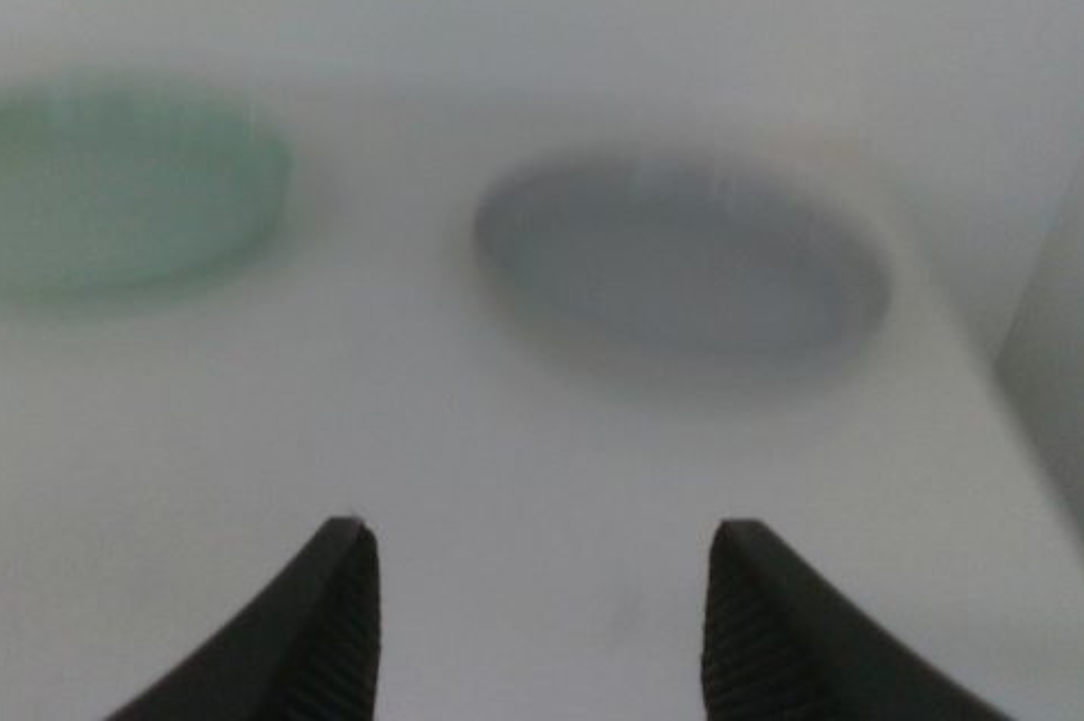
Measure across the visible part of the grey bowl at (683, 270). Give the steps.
True size ≈ 19.9 cm
Edges: (474, 224), (886, 292)
Size in the image = sqrt((886 - 474)^2 + (292 - 224)^2) = 418 px
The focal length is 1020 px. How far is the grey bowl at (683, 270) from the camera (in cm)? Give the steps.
Depth = focal length * true size / size in the image = 1020 * 19.9 / 418 = 48.6 cm
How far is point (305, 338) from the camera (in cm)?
45.0
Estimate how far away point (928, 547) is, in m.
0.38
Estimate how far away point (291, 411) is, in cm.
40.6
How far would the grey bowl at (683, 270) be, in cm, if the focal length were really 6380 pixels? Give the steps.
Depth = focal length * true size / size in the image = 6380 * 19.9 / 418 = 303.7 cm
